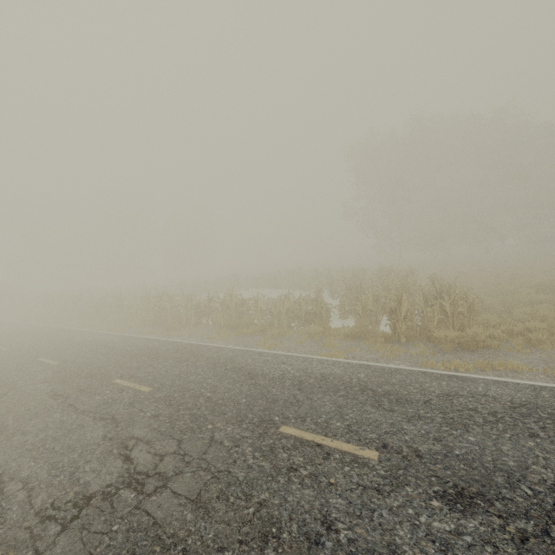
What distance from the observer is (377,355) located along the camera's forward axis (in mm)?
8703

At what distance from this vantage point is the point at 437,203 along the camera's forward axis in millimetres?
31906

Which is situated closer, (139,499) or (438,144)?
(139,499)

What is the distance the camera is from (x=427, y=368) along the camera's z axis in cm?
748

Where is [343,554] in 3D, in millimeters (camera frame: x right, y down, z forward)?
(717, 2993, 2998)

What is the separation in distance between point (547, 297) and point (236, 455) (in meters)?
14.6

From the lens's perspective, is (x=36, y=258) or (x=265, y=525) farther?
(x=36, y=258)

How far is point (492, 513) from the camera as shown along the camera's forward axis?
3.23 meters

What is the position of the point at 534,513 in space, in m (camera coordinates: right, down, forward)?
(2.94, 2.71, 3.18)

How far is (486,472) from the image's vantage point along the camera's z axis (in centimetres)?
379

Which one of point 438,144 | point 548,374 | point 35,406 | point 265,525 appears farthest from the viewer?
point 438,144

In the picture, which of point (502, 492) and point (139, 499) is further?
point (139, 499)

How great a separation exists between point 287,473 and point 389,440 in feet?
5.83

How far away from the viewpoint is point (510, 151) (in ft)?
98.0

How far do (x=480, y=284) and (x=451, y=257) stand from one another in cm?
2119

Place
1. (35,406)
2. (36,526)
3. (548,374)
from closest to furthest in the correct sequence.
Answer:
(36,526) < (548,374) < (35,406)

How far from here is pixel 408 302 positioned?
10438 millimetres

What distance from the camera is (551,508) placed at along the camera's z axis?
10.5 ft

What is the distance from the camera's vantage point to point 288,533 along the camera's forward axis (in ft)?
10.8
